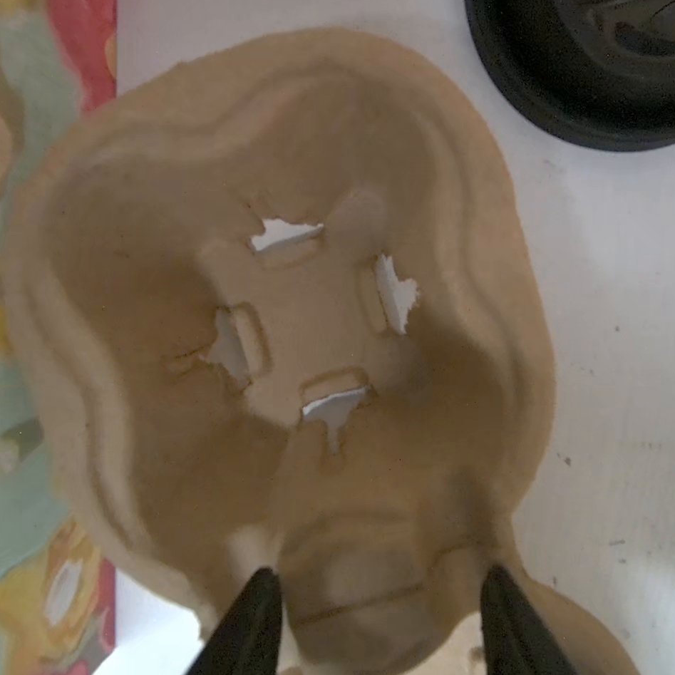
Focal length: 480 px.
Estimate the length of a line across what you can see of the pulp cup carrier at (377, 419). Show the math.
True size ≈ 10.4 cm
Endpoints: (68, 502), (555, 373)
Size in the image = √((555 − 68)² + (502 − 373)²) = 504 px
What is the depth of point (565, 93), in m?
0.125
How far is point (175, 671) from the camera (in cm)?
14.7
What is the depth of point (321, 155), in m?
0.113
